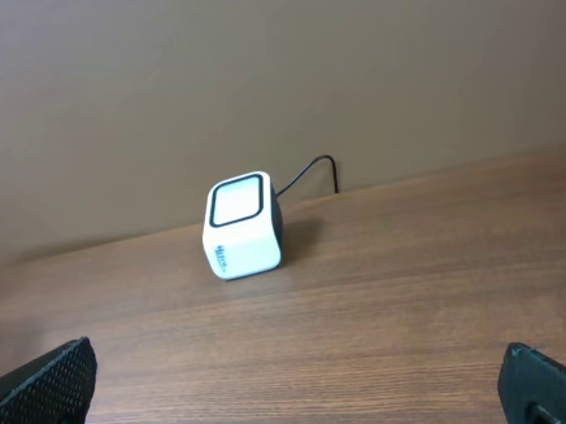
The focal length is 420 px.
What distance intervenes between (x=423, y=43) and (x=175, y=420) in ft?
1.620

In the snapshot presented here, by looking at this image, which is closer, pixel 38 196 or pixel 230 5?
pixel 230 5

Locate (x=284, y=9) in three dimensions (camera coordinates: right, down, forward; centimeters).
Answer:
(0.3, -25.8, 53.2)

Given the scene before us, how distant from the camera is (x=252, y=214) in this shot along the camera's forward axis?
0.508m

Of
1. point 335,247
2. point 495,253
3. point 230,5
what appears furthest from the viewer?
point 230,5

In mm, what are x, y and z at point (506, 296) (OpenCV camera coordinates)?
(188, 71, 345)

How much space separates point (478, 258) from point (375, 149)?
24.7 cm

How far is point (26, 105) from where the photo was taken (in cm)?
68.6

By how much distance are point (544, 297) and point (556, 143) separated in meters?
0.305

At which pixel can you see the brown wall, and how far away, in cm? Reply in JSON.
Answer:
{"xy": [274, 65], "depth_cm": 57.0}

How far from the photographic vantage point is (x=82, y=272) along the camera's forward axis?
2.316 feet

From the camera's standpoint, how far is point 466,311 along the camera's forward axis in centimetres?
34.6

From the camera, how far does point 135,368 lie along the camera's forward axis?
0.429m

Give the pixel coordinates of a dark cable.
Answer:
(334, 174)

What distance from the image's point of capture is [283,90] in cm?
58.5

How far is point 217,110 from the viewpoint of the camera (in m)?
0.620

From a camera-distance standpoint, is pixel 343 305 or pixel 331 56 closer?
pixel 343 305

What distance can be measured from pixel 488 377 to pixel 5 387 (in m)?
0.298

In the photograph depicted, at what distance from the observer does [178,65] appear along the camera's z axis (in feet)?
1.966
